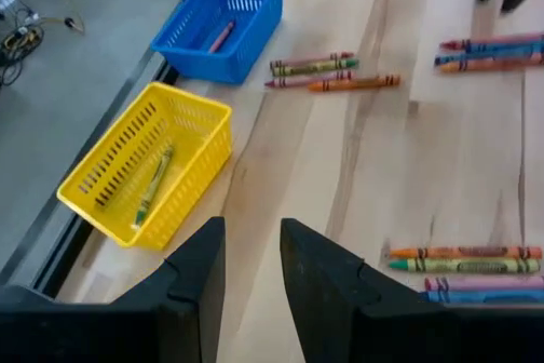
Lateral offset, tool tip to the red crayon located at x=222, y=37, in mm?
11 millimetres left.
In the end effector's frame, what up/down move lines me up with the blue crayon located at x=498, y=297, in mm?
98 millimetres down.
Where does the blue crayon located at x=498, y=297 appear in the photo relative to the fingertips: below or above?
Below.
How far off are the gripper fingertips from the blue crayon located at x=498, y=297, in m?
0.213 metres.
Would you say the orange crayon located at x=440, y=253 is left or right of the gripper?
Right.
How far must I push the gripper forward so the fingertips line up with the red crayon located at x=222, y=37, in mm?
389 millimetres.
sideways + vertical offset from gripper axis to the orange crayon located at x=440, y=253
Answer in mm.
146 millimetres right and 85 millimetres down.
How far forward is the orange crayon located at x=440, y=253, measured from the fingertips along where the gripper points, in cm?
11.8 centimetres.
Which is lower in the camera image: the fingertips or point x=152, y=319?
Point x=152, y=319.
